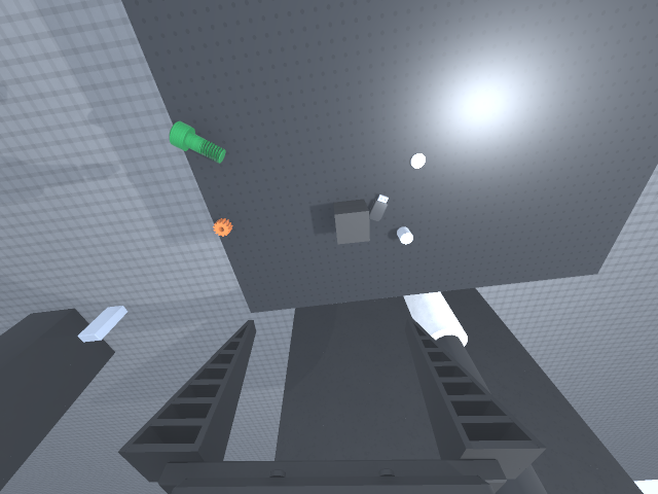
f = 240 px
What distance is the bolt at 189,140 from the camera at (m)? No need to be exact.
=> Somewhere near 0.30 m.
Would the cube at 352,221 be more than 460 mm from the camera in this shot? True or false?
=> false
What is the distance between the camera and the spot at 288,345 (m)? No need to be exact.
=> It's 1.61 m away.
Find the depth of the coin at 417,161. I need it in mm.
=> Roughly 339 mm.
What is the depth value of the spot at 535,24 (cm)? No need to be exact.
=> 27 cm.
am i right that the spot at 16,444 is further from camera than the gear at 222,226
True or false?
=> true
